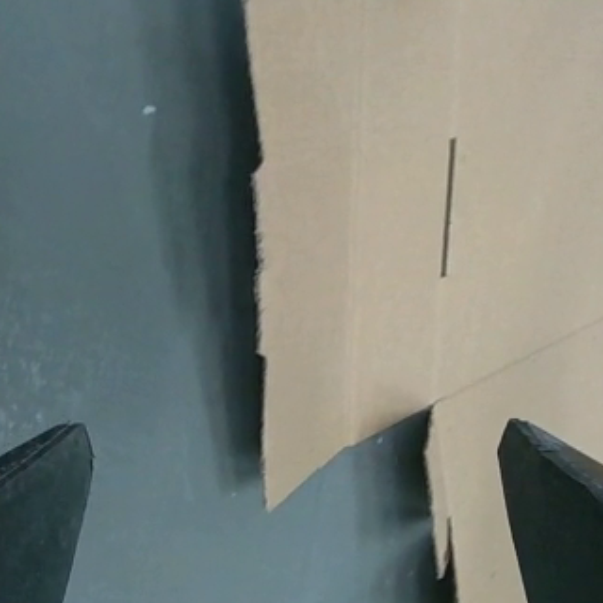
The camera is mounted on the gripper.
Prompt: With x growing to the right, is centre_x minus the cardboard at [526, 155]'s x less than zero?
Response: Yes

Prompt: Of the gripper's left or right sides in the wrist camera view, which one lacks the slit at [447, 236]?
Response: Left

